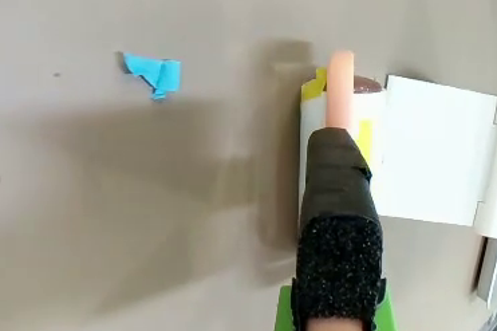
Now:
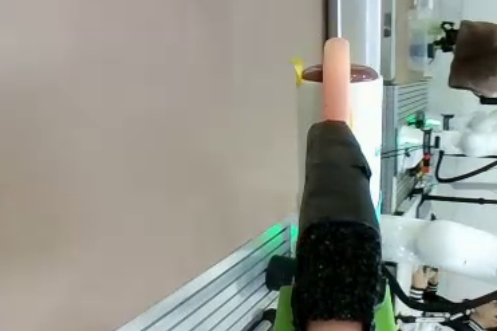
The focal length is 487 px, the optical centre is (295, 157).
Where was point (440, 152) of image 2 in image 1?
out of view
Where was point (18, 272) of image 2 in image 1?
out of view
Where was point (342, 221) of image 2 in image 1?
on the gripper
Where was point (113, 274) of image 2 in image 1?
out of view
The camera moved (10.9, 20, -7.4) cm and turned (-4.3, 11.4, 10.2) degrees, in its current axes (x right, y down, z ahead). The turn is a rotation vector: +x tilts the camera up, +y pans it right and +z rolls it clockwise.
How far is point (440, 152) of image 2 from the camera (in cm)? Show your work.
Same point in image 1: out of view, so can't triangulate
Depth by eye: about 212.7 cm
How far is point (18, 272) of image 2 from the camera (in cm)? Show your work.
Same point in image 1: out of view, so can't triangulate
Depth by eye: about 30.8 cm
